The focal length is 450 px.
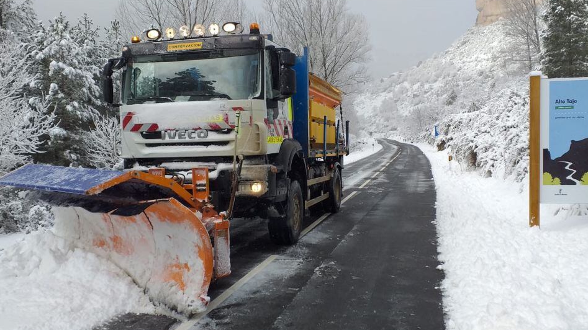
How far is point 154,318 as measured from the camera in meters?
4.20

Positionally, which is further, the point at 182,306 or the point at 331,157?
the point at 331,157

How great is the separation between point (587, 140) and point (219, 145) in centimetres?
567

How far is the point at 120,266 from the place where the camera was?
191 inches

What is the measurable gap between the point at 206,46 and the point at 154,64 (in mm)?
779

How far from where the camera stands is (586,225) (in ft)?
23.1

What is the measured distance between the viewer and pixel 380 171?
79.1ft

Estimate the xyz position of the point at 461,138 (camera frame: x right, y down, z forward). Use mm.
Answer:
(7868, -1273, 21150)

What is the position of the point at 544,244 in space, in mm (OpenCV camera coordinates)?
(3589, 1135, 6506)

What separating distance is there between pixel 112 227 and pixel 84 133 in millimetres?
17728

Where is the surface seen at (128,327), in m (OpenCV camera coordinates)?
(-1.48, 1.45, 3.98)

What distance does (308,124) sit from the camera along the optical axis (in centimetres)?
781

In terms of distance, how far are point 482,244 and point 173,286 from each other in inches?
179

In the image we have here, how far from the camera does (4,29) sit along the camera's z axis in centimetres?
2414

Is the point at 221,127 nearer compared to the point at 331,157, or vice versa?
the point at 221,127

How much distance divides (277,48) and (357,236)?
373 centimetres

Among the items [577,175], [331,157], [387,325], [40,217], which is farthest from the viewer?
[40,217]

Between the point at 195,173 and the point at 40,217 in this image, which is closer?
the point at 195,173

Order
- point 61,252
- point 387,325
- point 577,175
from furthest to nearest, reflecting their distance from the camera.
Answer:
1. point 577,175
2. point 61,252
3. point 387,325

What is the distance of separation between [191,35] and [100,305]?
12.5ft

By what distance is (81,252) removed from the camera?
4.91 metres

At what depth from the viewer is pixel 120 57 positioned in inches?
244

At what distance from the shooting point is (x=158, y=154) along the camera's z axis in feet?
19.1
